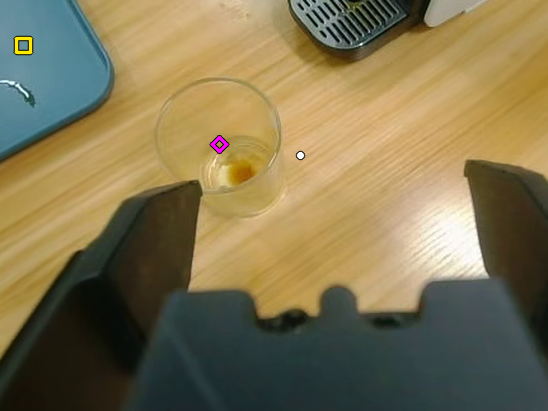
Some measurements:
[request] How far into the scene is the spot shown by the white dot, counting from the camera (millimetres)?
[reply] 303
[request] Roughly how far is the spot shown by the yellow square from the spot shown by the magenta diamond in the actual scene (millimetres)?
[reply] 185
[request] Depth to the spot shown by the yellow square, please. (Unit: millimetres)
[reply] 342
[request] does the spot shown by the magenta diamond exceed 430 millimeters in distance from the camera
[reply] No
